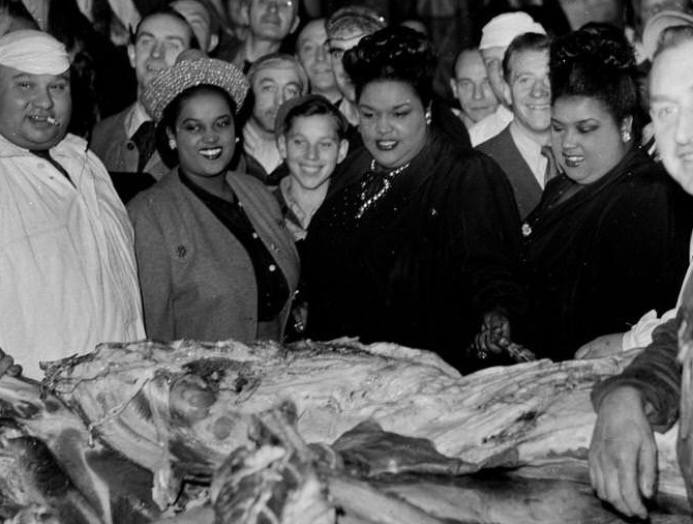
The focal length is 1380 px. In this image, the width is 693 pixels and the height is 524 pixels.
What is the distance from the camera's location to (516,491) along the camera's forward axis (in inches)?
102

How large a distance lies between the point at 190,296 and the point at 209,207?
0.31m

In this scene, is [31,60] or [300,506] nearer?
[300,506]

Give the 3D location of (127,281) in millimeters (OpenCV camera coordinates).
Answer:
(-678, 59, 4283)

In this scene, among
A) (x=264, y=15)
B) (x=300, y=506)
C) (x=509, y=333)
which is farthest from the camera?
(x=264, y=15)

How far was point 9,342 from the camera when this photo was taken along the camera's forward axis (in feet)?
13.3

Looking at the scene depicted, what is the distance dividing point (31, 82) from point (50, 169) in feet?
0.88

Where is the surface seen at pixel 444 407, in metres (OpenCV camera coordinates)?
(0.20, 0.30, 2.84)

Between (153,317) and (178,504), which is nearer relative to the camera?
(178,504)

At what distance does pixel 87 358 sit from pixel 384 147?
66.2 inches

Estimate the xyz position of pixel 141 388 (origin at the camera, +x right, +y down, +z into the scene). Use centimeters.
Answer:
(-45, 28, 302)

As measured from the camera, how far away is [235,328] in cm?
446

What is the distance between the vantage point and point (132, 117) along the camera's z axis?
605 cm

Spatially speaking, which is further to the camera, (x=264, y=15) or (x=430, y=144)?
(x=264, y=15)

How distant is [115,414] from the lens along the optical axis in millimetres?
3021

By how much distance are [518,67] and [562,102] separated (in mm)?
1037

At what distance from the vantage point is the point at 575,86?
4.25 meters

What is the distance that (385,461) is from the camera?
8.43 feet

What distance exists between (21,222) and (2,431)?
1279 mm

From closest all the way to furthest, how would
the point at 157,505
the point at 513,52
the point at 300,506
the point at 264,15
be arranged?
the point at 300,506 < the point at 157,505 < the point at 513,52 < the point at 264,15

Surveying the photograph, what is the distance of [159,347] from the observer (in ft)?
10.5

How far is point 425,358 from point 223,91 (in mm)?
1861

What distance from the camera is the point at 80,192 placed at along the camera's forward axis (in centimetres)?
426
